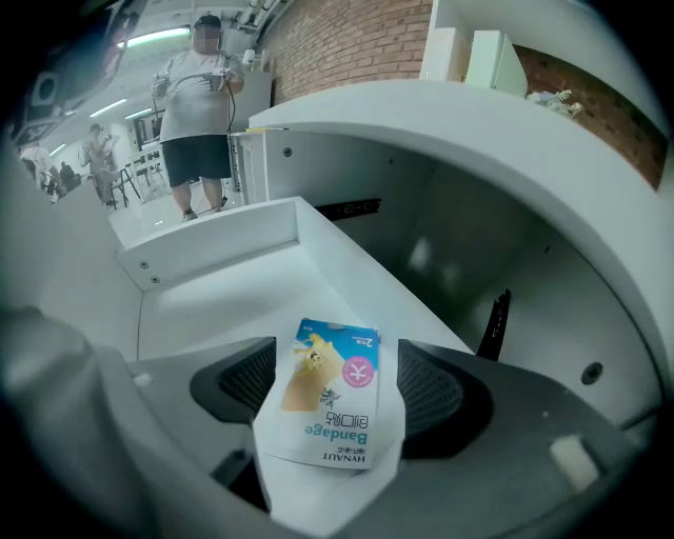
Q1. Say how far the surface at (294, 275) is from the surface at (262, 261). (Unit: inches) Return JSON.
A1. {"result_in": 2.4}

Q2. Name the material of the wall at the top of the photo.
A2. The wall is made of reddish-brown brick.

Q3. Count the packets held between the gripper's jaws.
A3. There is one packet between the jaws.

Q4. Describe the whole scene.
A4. A wide-angle camera looks past two dark gripper jaws at a small blue, white and tan bandage packet, with an open white drawer beyond it. White furniture with a dark interior is on the right, and a person in a light shirt and dark shorts stands in the background. Further back is a bright room with stools and other people.

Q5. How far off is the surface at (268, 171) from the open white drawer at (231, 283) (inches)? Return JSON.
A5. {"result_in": 7.1}

